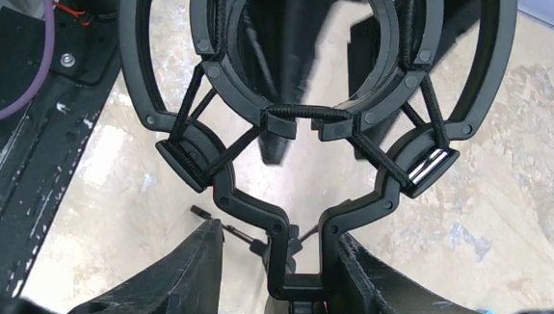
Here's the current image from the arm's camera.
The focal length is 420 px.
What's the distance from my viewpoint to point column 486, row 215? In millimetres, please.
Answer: 505 millimetres.
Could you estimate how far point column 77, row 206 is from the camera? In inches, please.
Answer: 15.8 inches.
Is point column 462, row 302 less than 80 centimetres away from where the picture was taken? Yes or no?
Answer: Yes.
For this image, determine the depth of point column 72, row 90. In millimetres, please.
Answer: 429 millimetres.
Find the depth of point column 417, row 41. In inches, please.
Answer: 4.4 inches.
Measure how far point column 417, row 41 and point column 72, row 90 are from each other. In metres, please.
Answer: 0.403 metres.
